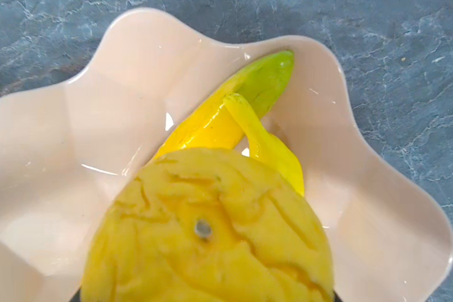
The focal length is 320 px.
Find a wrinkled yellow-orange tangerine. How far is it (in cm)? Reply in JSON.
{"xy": [206, 298], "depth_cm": 6.7}
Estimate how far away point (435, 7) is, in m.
0.237
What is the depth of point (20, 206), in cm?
19.2
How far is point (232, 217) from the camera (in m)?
0.075
